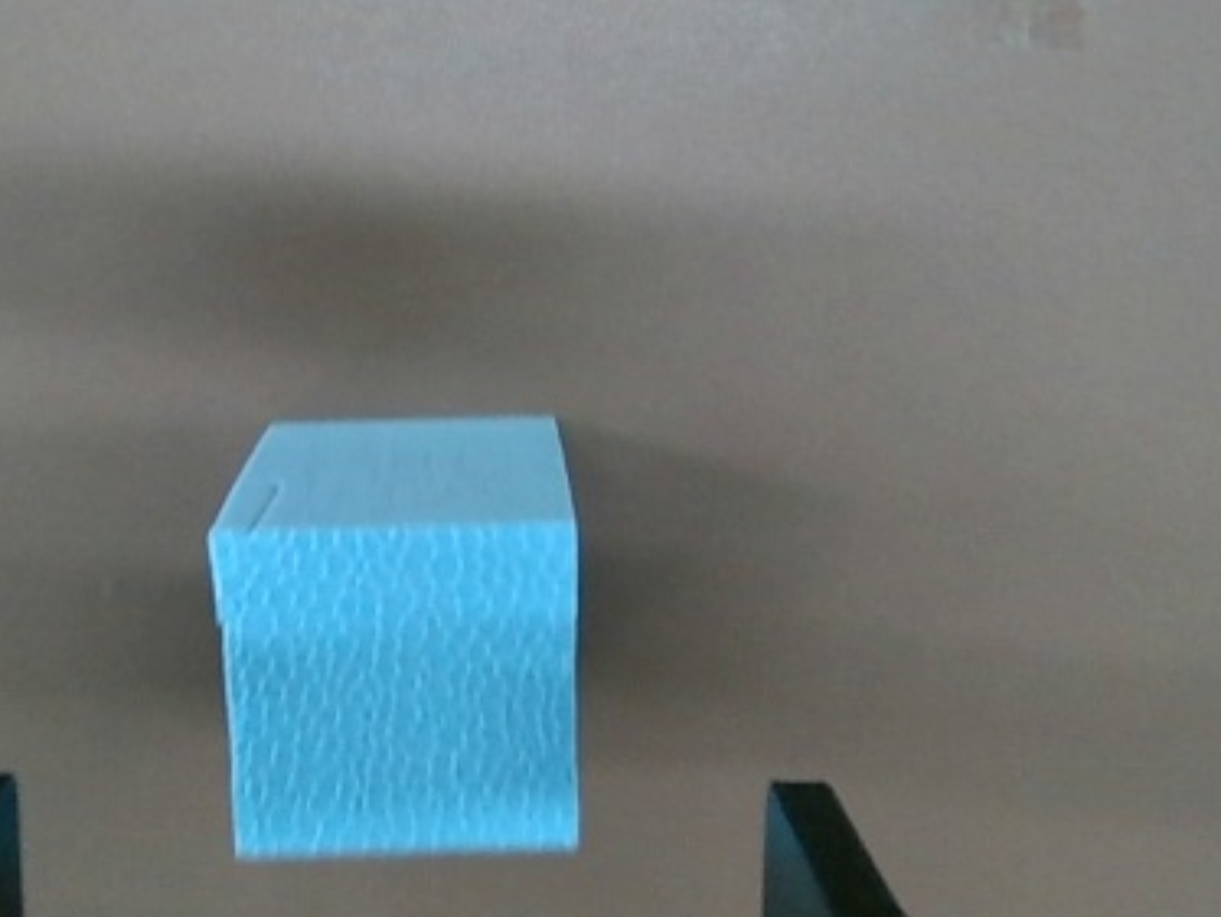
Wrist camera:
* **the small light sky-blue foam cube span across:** 6 cm
